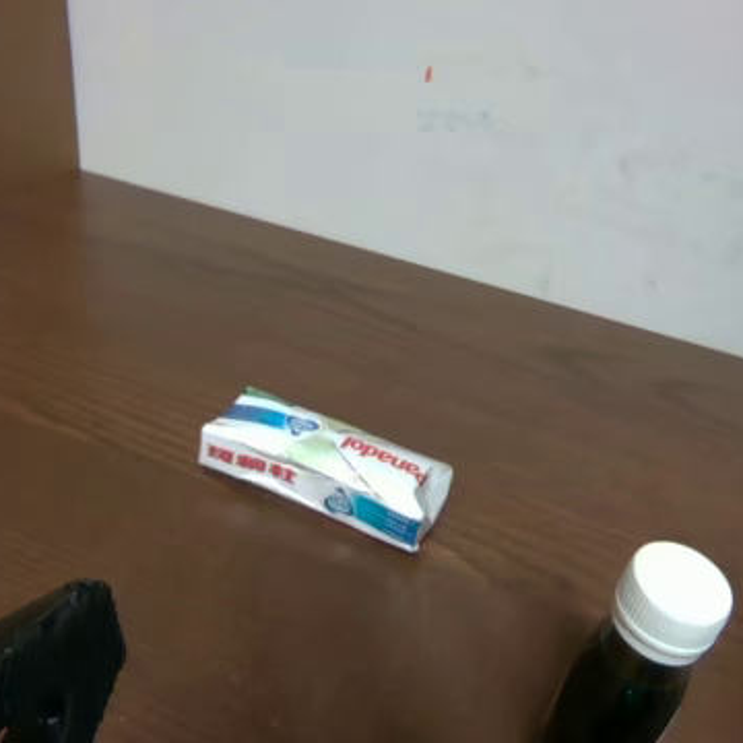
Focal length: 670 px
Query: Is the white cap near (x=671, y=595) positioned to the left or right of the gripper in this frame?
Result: right
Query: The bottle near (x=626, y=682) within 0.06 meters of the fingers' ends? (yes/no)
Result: no
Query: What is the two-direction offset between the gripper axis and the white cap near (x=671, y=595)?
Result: right by 69 millimeters; down by 63 millimeters
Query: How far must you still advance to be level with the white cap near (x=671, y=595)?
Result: 67 millimeters
